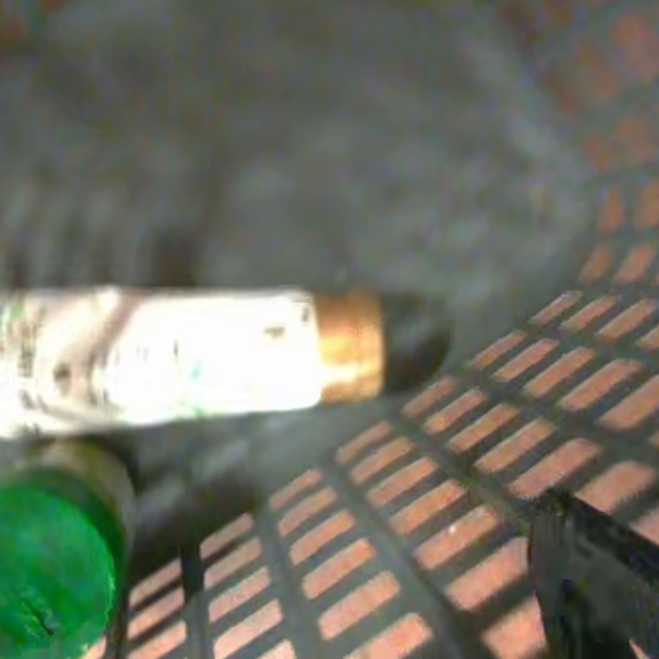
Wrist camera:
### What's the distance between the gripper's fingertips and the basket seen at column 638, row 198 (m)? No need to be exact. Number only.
0.26

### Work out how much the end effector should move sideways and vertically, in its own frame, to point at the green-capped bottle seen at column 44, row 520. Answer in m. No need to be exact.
0.07 to the left and 0.09 down

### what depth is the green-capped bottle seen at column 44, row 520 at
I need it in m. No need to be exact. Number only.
0.22

